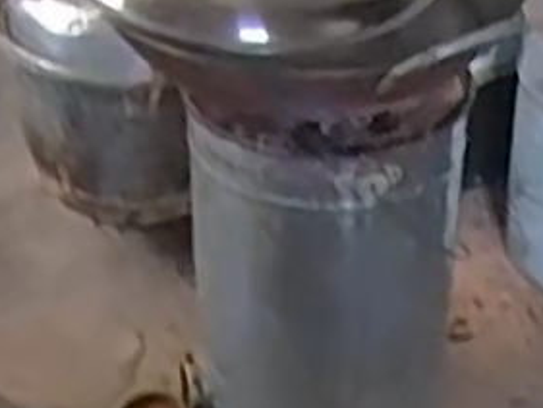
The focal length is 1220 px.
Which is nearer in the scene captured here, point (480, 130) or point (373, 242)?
point (373, 242)

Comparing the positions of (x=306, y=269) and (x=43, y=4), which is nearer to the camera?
(x=306, y=269)

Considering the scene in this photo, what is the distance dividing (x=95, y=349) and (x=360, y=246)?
0.378m

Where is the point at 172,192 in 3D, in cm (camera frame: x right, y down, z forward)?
(-10.5, -1.3, 131.6)

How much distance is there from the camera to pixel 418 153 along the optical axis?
39.70 inches

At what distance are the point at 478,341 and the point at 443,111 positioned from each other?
410mm

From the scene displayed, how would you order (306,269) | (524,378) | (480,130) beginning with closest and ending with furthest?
1. (306,269)
2. (524,378)
3. (480,130)

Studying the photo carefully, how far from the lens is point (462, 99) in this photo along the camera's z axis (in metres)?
1.007

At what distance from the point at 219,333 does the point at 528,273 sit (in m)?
0.434

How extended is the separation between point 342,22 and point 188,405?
1.438 ft

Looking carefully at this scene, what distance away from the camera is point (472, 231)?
1.491 meters

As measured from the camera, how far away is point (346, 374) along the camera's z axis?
1160 millimetres

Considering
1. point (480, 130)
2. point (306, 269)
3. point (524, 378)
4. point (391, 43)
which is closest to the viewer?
point (391, 43)

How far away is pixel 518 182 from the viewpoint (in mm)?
1369

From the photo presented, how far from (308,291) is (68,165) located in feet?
1.365

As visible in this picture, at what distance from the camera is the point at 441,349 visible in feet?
3.867

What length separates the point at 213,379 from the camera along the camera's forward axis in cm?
117.7

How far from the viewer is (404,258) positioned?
3.476 ft

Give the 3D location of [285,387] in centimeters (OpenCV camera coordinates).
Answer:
(1.3, 17.2, 116.4)

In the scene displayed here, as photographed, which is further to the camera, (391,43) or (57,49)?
(57,49)

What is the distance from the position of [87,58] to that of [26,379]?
1.101 ft

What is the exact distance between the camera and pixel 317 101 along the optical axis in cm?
94.6

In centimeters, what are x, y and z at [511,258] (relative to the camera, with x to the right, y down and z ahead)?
(29.2, 6.6, 148.0)
